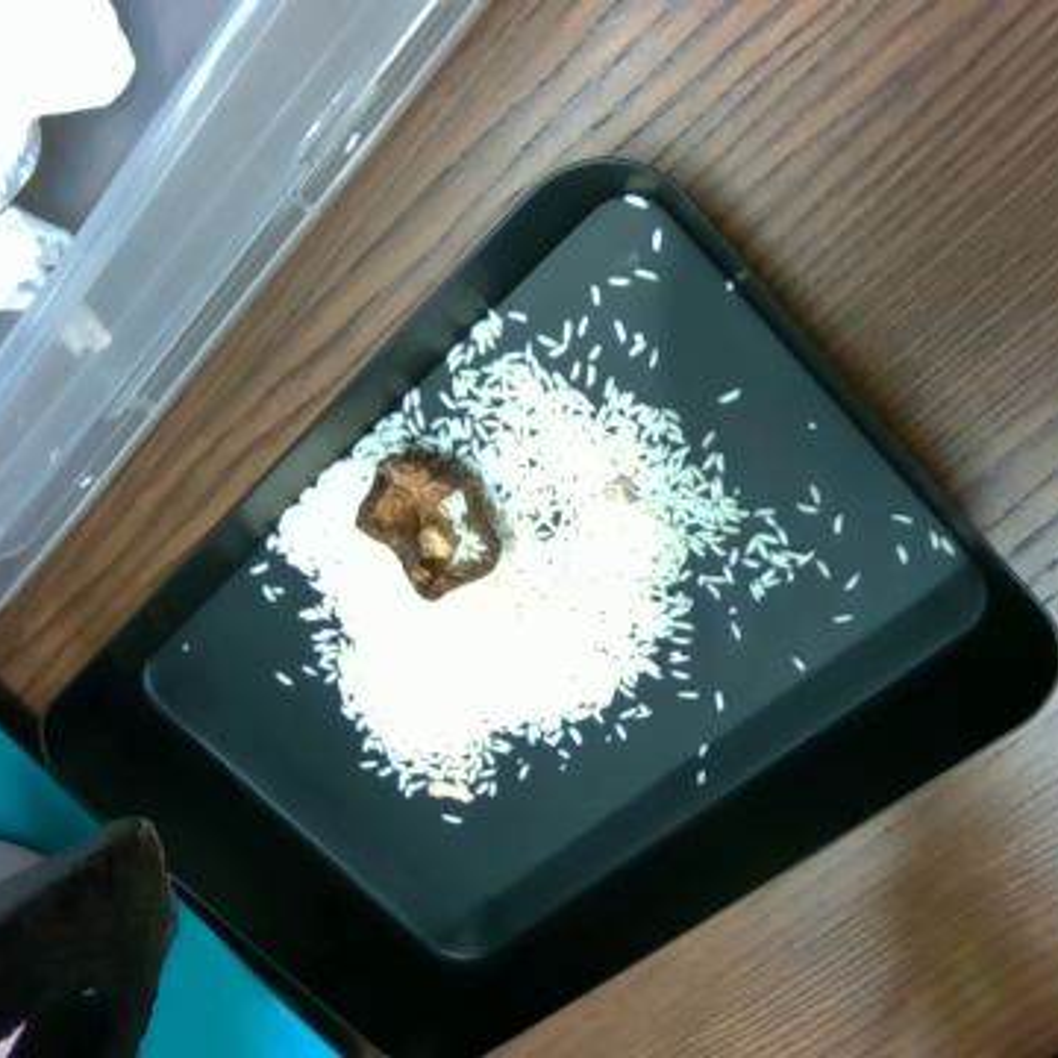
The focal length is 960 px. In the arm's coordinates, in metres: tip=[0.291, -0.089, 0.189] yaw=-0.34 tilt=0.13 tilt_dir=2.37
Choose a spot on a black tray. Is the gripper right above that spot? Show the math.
Black tray: pixel (436, 927)
Going straight down, the gripper lands at: (702, 402)
Gap right in the picture ~ -0.094 m
Gap up in the picture ~ -0.208 m
Picture right, in the arm's axes = (cos(yaw), sin(yaw)) = (cos(-0.34), sin(-0.34)) = (0.943, -0.333)
Picture up, in the arm's axes = (-sin(yaw), cos(yaw)) = (0.333, 0.943)
Move = gap right * picture right + gap up * picture up = -0.094 * (0.943, -0.333) + (-0.208) * (0.333, 0.943) = (-0.158, -0.165) m
New position = tip + move = (0.291, -0.089) + (-0.158, -0.165) = (0.133, -0.254) m
Length of the move = sqrt((-0.158)**2 + (-0.165)**2) = 0.228 m
Lined up (within 0.02 m)? 0.228 >= 0.02, so no
